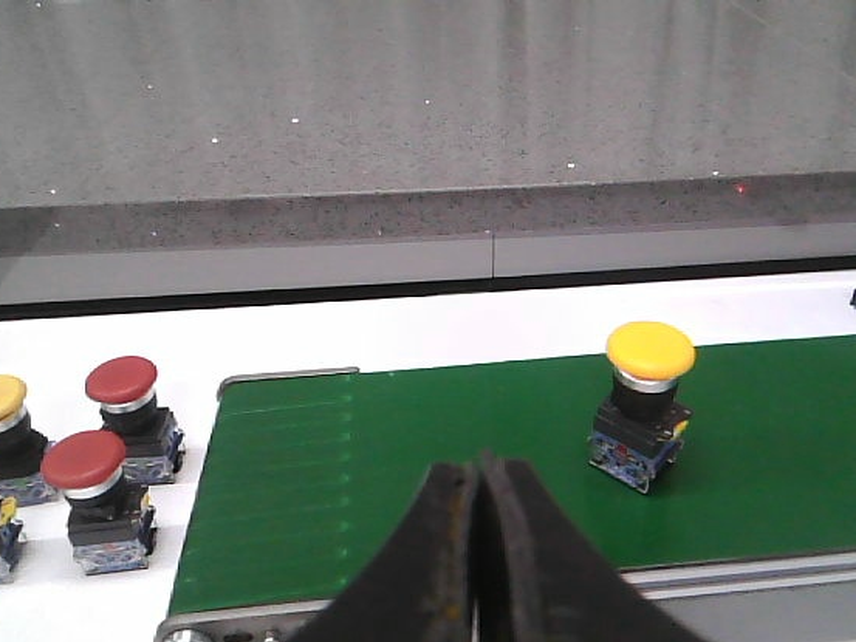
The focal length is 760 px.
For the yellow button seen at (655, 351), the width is 3.7 centimeters.
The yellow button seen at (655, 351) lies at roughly 33.2 centimeters from the camera.
